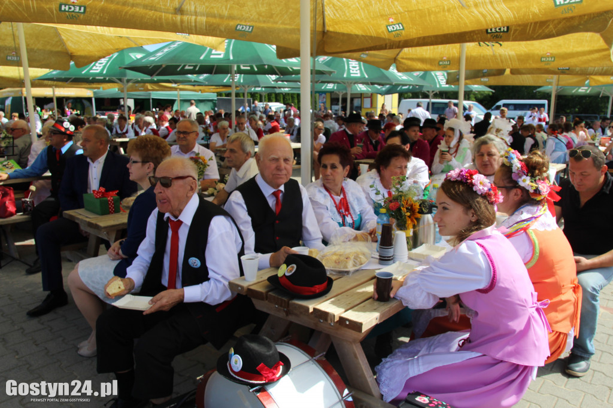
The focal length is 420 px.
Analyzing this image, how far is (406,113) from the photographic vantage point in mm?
28297

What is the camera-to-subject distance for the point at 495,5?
13.9 feet

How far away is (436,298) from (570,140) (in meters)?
11.6

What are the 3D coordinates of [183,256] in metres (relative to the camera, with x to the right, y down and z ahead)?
(-0.74, 0.32, 2.57)

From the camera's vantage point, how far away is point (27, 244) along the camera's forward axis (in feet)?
18.8

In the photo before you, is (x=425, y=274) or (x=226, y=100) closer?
(x=425, y=274)

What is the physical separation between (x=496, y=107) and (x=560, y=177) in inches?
931

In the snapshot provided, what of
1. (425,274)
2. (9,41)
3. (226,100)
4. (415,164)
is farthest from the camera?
(226,100)

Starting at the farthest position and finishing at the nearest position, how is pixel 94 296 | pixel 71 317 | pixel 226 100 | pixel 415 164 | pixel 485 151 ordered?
pixel 226 100, pixel 415 164, pixel 485 151, pixel 71 317, pixel 94 296

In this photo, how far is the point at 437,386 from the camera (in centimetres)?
222

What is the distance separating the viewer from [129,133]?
14.8 metres

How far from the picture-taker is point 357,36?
484 cm

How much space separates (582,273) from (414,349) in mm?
1709

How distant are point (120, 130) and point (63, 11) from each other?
485 inches

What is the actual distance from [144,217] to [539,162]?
2.70 metres

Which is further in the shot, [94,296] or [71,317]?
[71,317]

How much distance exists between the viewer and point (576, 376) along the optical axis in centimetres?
304

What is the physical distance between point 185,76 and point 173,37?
8417 millimetres

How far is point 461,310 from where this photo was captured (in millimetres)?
2631

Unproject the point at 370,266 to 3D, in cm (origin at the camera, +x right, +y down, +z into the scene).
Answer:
(40, 39, 266)

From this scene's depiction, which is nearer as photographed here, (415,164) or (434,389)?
(434,389)

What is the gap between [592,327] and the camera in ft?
10.2

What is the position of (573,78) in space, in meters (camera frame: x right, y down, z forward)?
(9.06, -4.28, 14.43)
